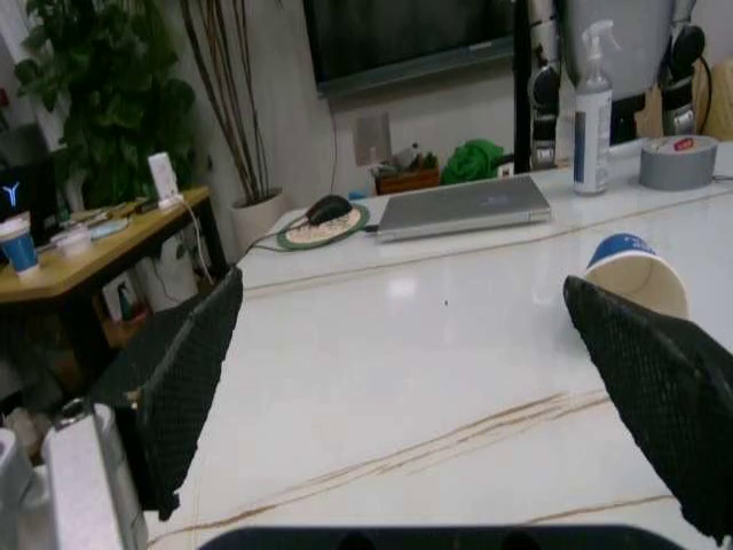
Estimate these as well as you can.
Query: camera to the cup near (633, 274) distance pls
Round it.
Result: Roughly 35 centimetres from the viewpoint.
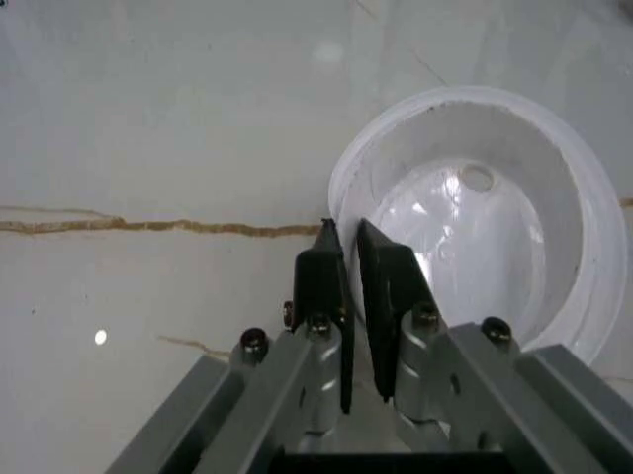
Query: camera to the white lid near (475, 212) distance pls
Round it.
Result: Roughly 15 centimetres from the viewpoint.
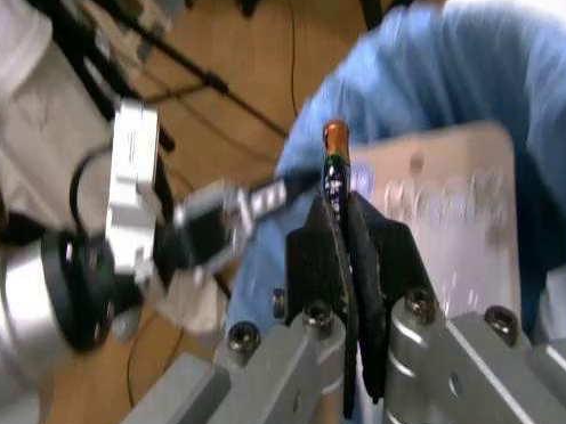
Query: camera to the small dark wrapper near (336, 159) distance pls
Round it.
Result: Roughly 15 centimetres from the viewpoint.
